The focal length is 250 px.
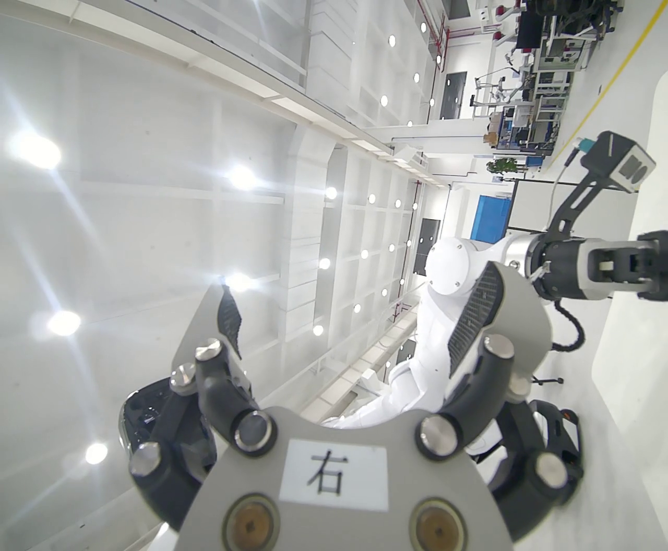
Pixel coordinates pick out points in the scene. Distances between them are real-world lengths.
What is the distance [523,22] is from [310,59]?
3376 mm

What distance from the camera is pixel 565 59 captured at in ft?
11.14

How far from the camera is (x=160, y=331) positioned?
11.520ft

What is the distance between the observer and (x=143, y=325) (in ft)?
10.88

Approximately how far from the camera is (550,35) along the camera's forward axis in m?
2.97

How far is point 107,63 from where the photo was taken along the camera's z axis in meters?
2.46

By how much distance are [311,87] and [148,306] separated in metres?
4.54

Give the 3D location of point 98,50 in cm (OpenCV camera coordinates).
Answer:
(-247.3, -218.4, 237.2)

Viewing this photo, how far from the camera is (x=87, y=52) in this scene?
90.80 inches

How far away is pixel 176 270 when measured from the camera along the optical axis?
138.68 inches

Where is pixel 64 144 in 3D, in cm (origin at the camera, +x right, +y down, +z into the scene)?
(-274.8, -114.5, 234.7)

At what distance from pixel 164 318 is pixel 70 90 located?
9.432ft

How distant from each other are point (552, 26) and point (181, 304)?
20.716 ft

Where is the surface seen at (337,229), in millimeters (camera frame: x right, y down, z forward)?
(146, -652, 5903)

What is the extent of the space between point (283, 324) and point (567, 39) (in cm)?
643.0

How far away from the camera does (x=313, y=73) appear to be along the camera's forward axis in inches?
178.26

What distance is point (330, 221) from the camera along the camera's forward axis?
5.98 meters

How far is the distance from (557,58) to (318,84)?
383.0 cm
